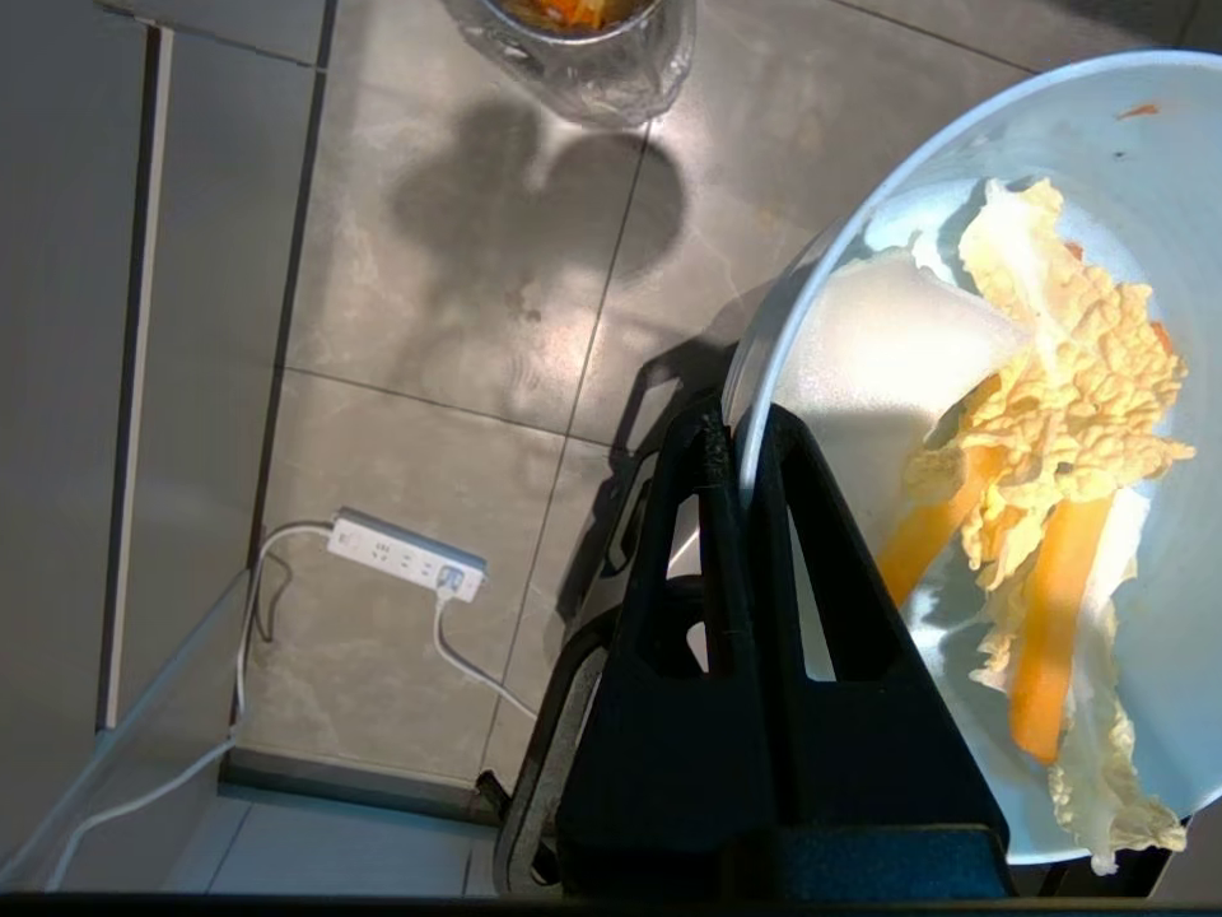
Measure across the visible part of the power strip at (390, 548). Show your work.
True size ≈ 21.7 cm
Opposite edges: (332, 527), (481, 582)
Size in pixels = √((481 - 332)² + (582 - 527)²) = 159 px
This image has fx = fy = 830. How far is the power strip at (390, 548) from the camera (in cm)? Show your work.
Distance from the camera = focal length · true size / size in pixels = 830 · 21.7 / 159 = 113.3 cm
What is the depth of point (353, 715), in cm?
128.6
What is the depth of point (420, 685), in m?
1.277
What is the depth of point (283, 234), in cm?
90.0
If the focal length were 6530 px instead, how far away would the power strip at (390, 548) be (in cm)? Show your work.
Distance from the camera = focal length · true size / size in pixels = 6530 · 21.7 / 159 = 891.2 cm
